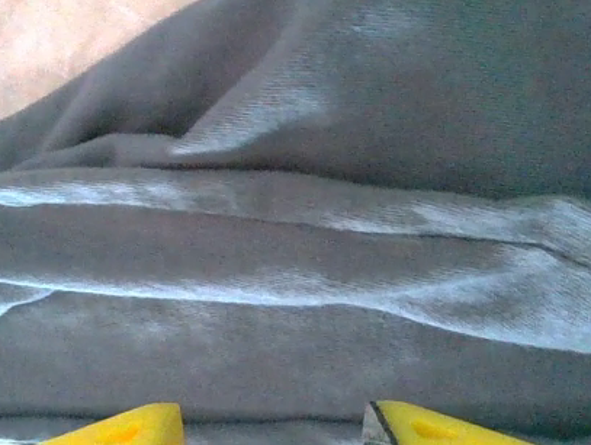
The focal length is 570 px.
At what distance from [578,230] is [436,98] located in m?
0.038

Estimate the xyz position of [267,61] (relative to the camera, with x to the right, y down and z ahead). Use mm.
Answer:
(-6, -34, 119)

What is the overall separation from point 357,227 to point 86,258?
6.9 cm

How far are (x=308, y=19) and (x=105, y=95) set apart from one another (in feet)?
0.209

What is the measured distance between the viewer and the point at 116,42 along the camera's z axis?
15.9 centimetres

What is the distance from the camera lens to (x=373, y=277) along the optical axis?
0.412ft

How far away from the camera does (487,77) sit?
11.9 centimetres

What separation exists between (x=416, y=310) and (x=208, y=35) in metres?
0.082

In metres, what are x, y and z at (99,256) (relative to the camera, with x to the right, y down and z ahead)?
(-0.049, 0.009, 0.140)

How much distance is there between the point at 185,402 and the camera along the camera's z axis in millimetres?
180

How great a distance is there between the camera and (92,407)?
19.5cm

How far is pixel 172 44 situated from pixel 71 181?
0.139ft

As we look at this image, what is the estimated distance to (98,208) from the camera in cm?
13.9

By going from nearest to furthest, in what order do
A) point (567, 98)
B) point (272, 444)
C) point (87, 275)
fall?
point (567, 98)
point (87, 275)
point (272, 444)

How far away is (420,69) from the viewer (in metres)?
0.118

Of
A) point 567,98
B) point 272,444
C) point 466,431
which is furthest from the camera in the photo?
point 272,444

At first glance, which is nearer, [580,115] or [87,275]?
[580,115]

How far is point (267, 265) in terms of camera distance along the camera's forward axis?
0.424 ft

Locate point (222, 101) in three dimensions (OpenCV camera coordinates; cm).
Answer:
(-1.6, -2.6, 12.3)

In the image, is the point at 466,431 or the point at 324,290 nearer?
the point at 466,431

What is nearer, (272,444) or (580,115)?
(580,115)

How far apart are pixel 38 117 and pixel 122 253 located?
2.41 inches

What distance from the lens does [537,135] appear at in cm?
12.0
